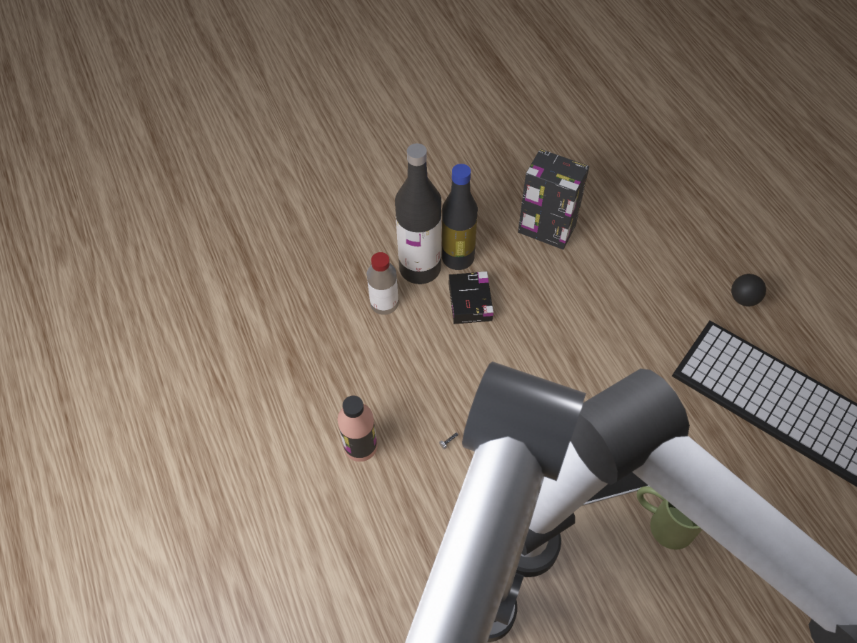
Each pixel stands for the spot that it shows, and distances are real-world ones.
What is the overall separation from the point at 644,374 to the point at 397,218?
708 millimetres

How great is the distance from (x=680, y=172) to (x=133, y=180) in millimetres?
1069

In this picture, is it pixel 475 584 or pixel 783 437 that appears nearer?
pixel 475 584

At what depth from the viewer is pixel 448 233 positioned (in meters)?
1.421

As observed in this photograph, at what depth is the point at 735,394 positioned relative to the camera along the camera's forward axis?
1348 millimetres

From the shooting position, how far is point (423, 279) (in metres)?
1.477

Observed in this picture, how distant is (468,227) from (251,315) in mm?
408

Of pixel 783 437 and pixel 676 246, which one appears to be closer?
pixel 783 437

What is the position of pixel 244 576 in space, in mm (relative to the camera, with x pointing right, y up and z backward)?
(-270, -373, -1218)

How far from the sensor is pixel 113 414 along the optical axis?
4.454 ft

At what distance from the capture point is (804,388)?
1.354 m

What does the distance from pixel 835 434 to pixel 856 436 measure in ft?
0.105

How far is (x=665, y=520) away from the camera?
3.875 ft

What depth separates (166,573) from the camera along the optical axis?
122.1 cm

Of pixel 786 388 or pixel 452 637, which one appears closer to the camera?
pixel 452 637

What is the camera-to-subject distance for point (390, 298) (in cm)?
141.7

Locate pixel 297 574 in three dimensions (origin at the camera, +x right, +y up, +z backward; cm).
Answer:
(-19.2, -37.1, -121.9)

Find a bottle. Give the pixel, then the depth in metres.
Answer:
(418, 221), 1.336 metres
